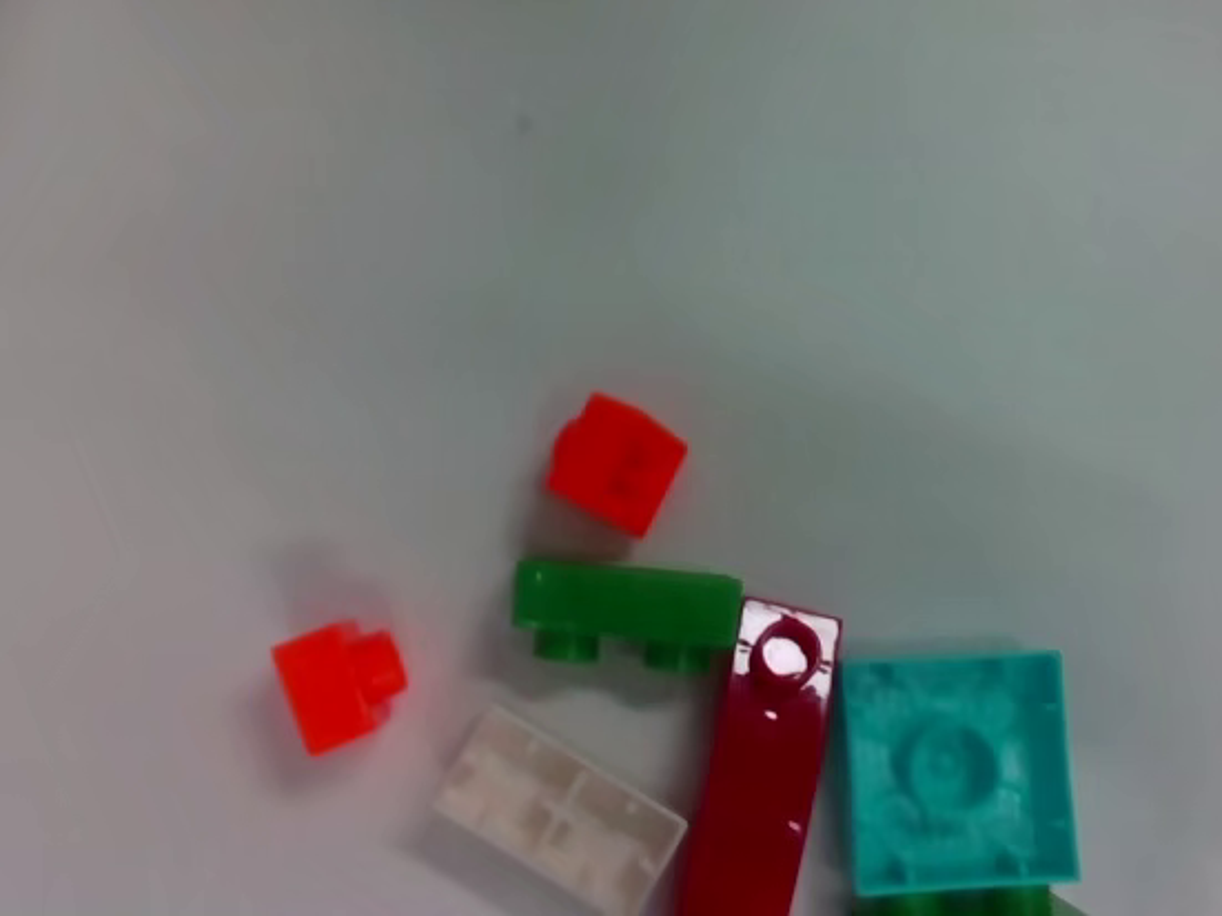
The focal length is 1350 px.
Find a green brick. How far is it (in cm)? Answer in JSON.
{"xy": [626, 611], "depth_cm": 18.6}
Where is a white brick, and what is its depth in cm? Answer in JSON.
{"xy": [555, 810], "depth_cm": 18.4}
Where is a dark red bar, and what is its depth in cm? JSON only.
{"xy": [761, 775], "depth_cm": 18.9}
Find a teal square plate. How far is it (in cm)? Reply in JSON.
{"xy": [956, 768], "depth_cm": 19.2}
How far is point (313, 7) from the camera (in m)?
0.208
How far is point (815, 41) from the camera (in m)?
0.214
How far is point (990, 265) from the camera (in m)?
0.211
